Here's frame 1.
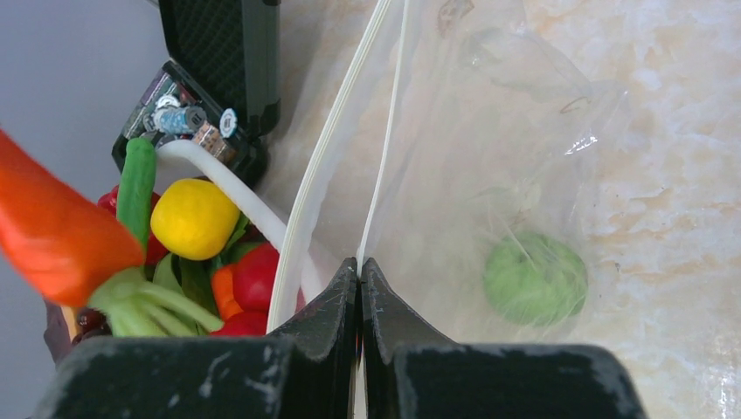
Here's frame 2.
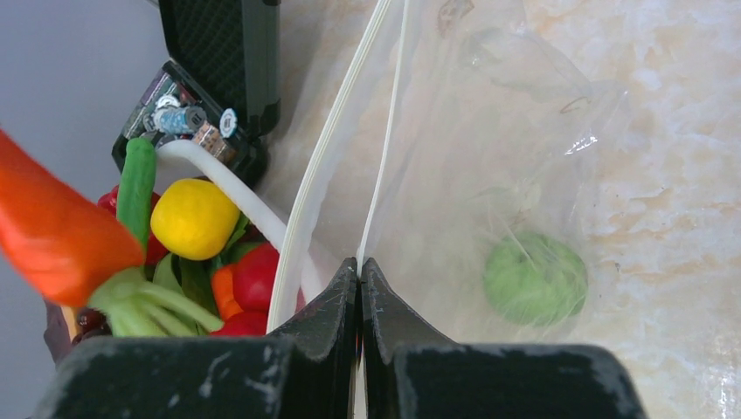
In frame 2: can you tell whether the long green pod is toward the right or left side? left
